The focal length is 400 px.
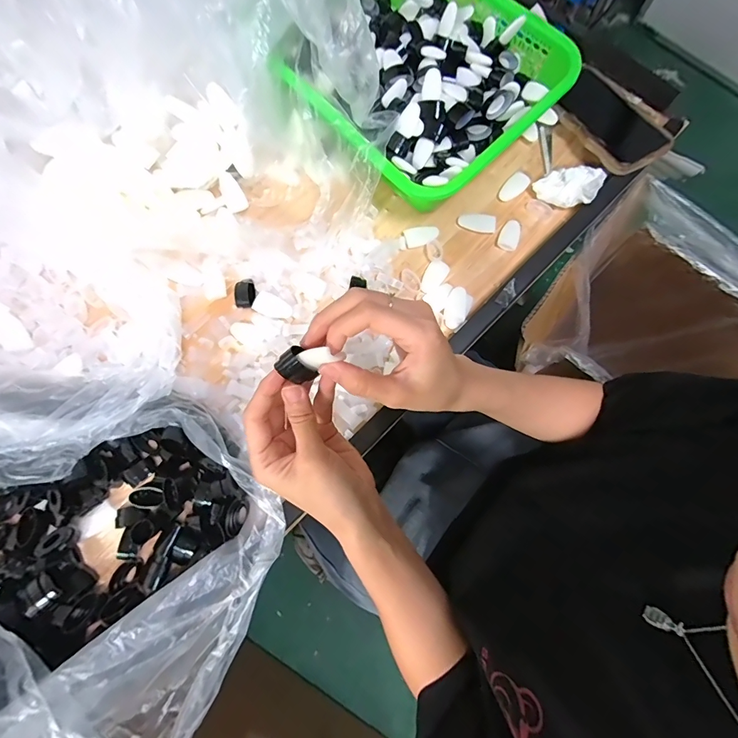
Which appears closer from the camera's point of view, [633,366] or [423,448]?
[423,448]

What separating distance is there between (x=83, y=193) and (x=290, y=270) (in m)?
0.244

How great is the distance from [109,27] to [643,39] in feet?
6.903

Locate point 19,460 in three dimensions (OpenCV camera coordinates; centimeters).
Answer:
(-30.3, 8.0, 34.5)

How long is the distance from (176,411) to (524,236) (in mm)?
445

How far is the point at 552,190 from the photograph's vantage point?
493 mm

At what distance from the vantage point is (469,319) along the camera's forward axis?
45.9 cm

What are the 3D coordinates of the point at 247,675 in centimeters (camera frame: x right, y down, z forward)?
(-22.6, 57.2, 74.2)

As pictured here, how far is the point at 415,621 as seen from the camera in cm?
33.2

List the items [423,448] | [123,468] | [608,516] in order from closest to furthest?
[608,516] → [123,468] → [423,448]

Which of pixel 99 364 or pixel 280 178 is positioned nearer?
pixel 99 364

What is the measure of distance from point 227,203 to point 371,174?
0.629 feet

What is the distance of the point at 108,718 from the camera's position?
1.147 feet

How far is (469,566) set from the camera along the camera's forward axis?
0.355 meters

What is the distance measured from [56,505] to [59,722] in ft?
0.565

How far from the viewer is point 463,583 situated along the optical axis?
347 millimetres

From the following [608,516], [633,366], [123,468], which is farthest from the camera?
[633,366]

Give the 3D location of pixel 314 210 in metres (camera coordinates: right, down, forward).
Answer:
(-0.067, -0.196, 0.492)

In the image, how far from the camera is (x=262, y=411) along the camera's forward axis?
0.920 ft

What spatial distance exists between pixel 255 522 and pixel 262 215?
1.204ft

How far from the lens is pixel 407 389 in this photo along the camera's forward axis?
0.271 metres

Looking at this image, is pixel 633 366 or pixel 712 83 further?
pixel 712 83

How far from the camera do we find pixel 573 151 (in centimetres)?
53.1
